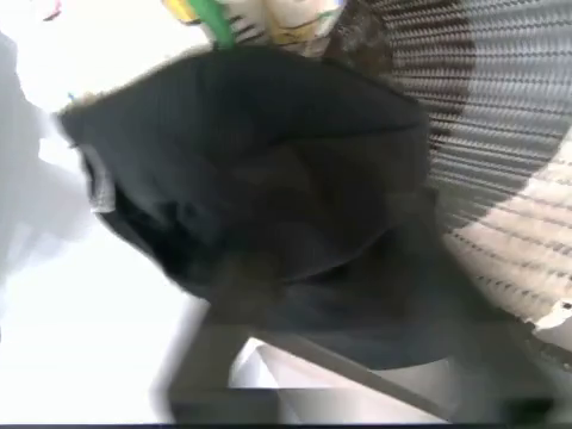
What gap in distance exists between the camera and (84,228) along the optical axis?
1.746 feet

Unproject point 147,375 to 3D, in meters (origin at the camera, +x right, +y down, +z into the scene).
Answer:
(-0.222, 0.259, 0.624)

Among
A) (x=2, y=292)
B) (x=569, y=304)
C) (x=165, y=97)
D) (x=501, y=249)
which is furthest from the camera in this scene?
(x=2, y=292)

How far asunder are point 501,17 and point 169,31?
48.3cm

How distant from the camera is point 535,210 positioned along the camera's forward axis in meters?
0.38

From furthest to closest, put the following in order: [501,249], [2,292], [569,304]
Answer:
[2,292], [501,249], [569,304]

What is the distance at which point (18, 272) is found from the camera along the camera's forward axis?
20.39 inches

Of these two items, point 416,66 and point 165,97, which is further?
point 416,66

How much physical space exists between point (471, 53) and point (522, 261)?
335 millimetres

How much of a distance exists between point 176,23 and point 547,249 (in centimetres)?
34.6

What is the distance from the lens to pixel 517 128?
483 millimetres

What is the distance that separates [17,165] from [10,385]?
1.060 feet

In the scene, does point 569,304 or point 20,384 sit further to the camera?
point 20,384

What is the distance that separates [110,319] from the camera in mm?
578

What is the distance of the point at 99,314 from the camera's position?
1.868 feet

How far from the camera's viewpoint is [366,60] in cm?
58.6

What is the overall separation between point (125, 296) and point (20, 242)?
0.501 ft

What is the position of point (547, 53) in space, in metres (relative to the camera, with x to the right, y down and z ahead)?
(0.315, -0.195, 0.443)

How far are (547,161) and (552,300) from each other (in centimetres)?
23.4

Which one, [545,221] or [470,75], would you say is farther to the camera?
[470,75]

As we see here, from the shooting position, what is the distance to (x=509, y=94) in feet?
1.64

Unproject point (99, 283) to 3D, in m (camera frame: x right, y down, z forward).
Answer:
(-0.266, 0.098, 0.558)

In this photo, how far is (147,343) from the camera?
23.97 inches
